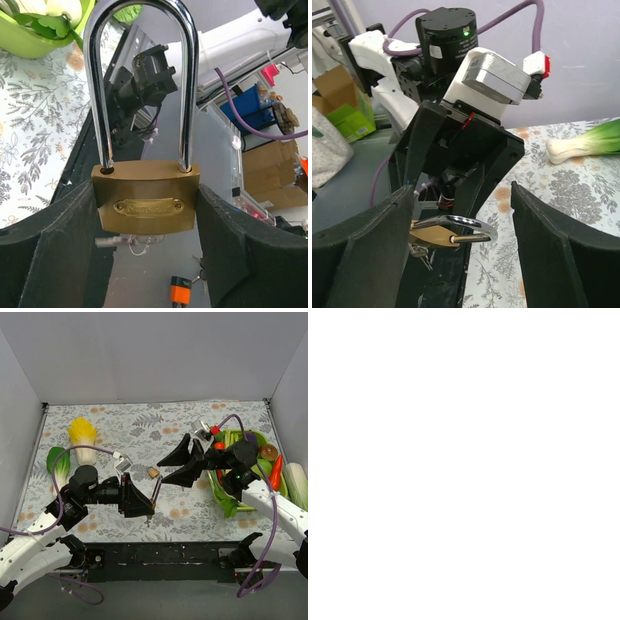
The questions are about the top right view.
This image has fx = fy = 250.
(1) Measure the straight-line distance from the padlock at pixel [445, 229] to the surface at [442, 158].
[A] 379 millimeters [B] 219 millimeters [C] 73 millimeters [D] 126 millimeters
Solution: C
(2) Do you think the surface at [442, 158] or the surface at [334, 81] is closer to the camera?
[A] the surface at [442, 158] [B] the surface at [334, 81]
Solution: A
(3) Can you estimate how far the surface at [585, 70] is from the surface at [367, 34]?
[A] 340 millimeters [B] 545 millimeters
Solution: B
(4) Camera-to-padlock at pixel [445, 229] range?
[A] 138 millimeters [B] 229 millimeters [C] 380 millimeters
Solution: B
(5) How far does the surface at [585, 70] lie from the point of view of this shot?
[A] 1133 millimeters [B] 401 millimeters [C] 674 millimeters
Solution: C
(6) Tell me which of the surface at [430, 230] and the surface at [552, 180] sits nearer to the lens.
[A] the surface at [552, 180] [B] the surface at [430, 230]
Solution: B
